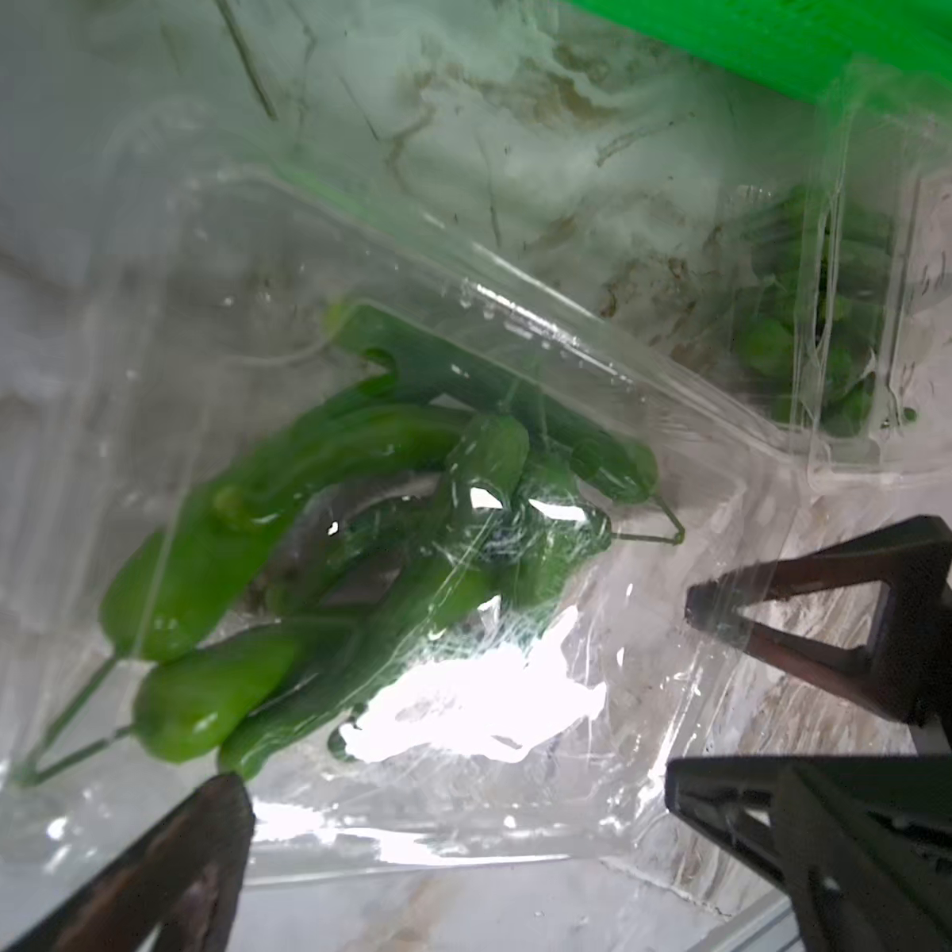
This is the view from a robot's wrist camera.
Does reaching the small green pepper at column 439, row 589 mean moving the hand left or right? Left.
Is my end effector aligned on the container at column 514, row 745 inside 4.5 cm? No.
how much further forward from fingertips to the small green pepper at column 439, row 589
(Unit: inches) 2.1 in.
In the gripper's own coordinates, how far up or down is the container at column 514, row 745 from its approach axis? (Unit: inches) 3.8 in down.
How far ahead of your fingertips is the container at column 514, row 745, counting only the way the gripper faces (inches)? 3.5 in.
